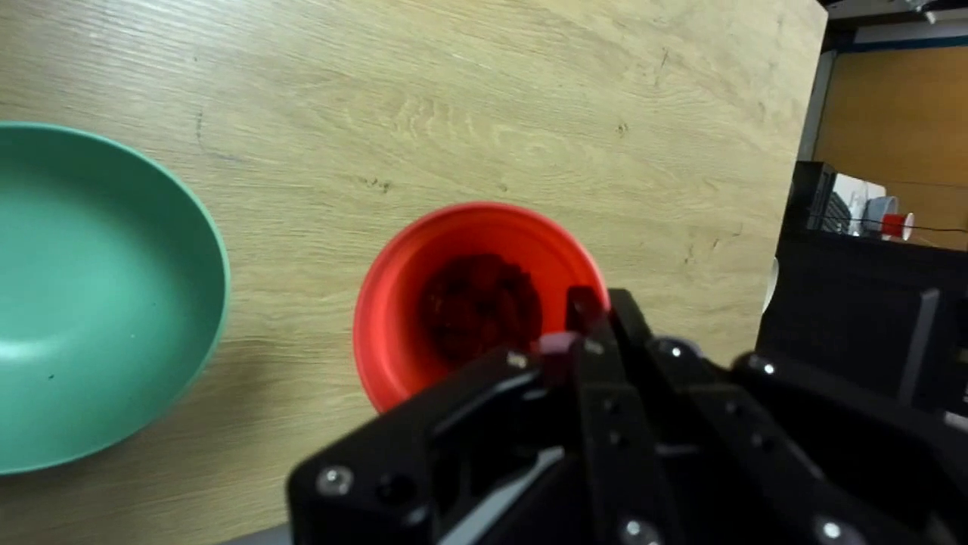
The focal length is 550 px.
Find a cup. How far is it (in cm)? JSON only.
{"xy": [392, 317], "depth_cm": 18.5}
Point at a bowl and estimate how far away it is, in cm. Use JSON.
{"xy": [83, 303], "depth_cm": 28.3}
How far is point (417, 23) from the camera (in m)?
0.413
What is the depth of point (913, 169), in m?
2.815
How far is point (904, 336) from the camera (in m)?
1.096
